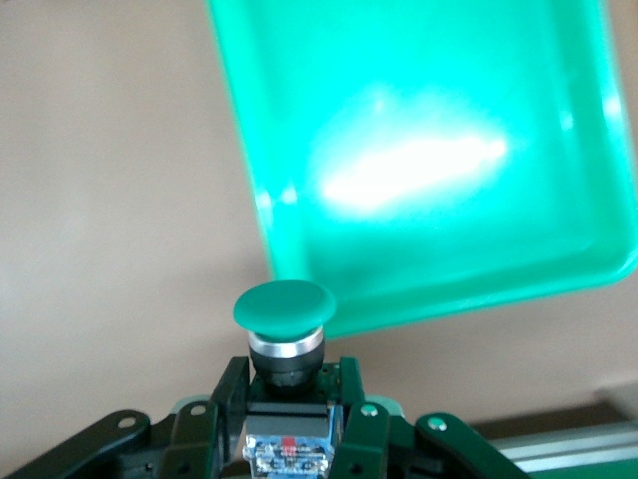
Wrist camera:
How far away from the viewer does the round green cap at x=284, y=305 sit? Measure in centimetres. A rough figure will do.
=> Somewhere near 15 centimetres.
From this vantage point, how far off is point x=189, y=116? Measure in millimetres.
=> Looks like 313 millimetres.
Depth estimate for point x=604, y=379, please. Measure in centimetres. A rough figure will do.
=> Approximately 28 centimetres.
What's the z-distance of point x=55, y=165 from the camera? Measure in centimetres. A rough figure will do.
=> Maybe 33 centimetres.
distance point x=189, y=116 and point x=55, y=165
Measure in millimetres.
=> roughly 133 millimetres
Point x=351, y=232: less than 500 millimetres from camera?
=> yes
